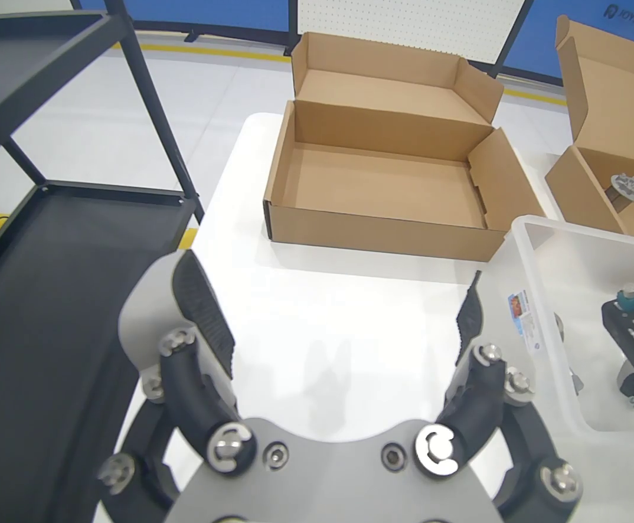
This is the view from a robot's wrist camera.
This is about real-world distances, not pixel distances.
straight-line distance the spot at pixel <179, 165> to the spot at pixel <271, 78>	138 centimeters
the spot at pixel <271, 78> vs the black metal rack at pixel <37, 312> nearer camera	the black metal rack at pixel <37, 312>
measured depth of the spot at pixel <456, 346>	29 centimeters
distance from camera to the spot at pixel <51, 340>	43 centimeters
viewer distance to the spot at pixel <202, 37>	181 centimeters
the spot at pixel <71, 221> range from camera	58 centimeters
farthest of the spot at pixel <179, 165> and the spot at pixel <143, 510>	the spot at pixel <179, 165>
